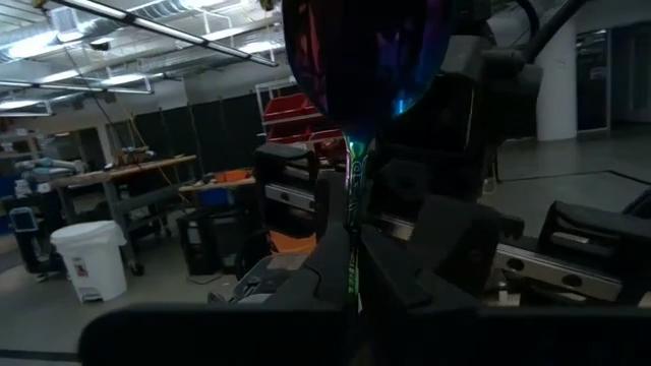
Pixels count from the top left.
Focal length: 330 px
shallower of point [122, 254] and point [179, 56]: point [122, 254]
closest to lens, point [131, 36] or point [114, 169]: point [114, 169]
depth of point [60, 169]: 3.15 metres
point [73, 187] observed depth: 3.14 metres
